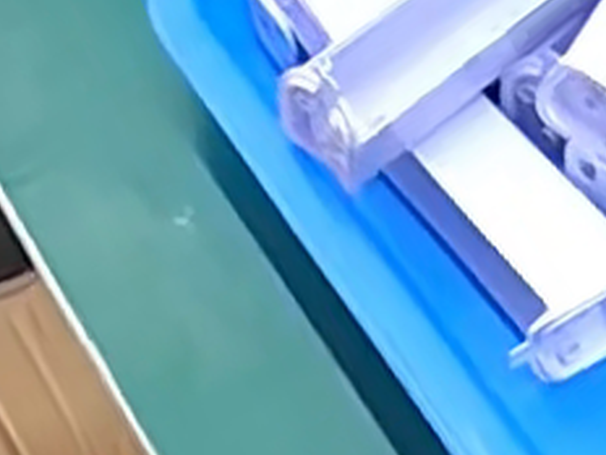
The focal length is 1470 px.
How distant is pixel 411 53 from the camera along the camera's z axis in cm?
39.9

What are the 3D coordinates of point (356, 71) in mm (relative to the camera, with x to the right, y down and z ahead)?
(14, -42, 394)

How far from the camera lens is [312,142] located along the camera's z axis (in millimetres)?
372

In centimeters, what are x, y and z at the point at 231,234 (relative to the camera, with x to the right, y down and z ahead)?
(-2.0, 0.2, 41.3)

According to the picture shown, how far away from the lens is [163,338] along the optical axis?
0.422m

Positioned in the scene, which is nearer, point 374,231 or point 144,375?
point 374,231

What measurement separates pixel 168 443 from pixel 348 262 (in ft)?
0.321

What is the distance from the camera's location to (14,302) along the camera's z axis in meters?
0.814

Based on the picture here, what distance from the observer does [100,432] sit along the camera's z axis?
871 millimetres

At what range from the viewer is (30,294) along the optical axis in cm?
81.4

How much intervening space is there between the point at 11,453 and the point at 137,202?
1.567ft

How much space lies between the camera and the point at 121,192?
428 millimetres

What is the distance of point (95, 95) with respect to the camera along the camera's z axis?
1.524 feet

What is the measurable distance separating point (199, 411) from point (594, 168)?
0.460ft

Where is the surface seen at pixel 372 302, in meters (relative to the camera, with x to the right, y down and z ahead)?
(0.017, 0.019, 0.371)

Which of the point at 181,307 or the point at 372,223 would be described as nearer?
the point at 372,223

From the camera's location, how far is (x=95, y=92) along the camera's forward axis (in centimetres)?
46.5

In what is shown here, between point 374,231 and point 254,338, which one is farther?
point 254,338

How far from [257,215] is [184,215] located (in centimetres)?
2.7

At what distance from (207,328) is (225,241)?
26mm

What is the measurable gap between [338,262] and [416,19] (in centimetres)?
7.1
